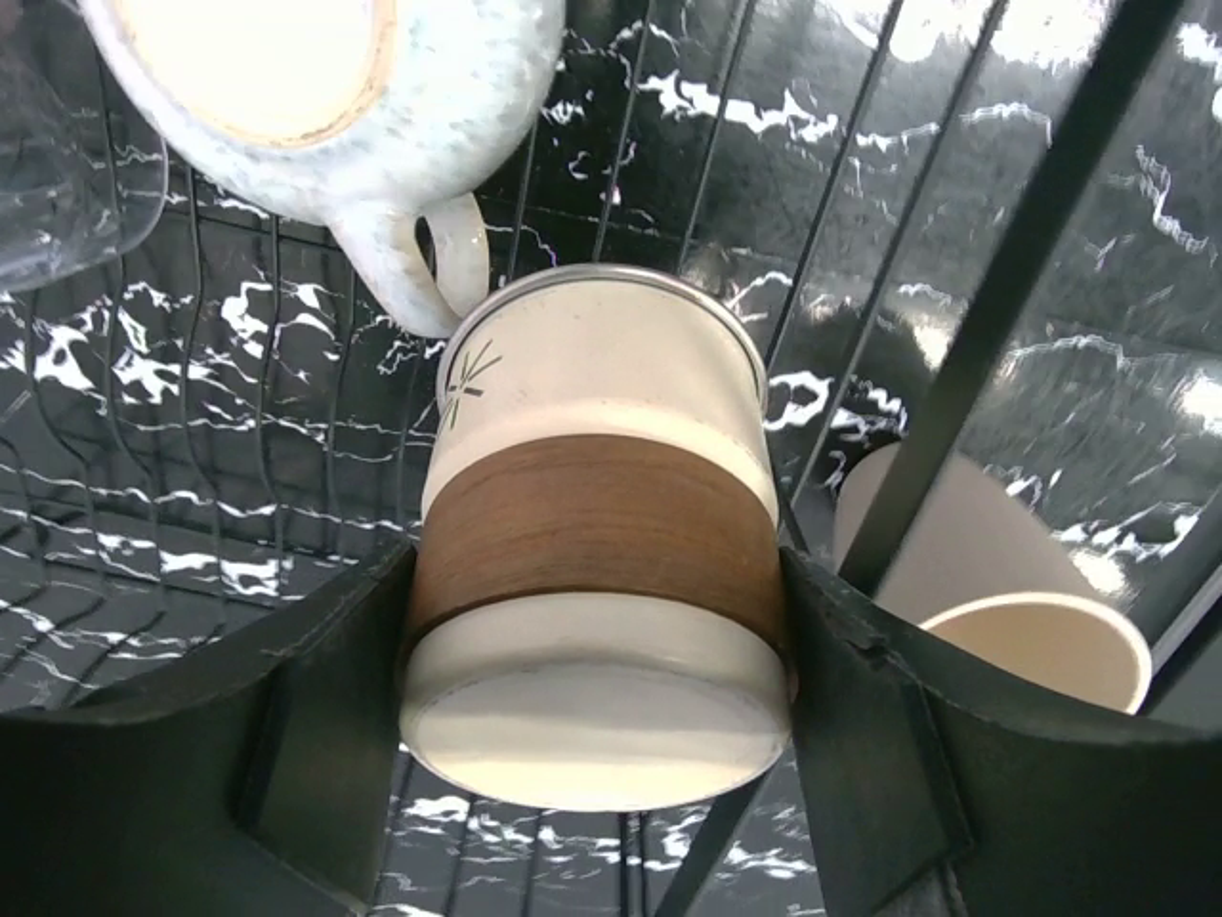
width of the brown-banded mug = 63 mm
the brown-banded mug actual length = 104 mm
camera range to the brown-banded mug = 108 mm
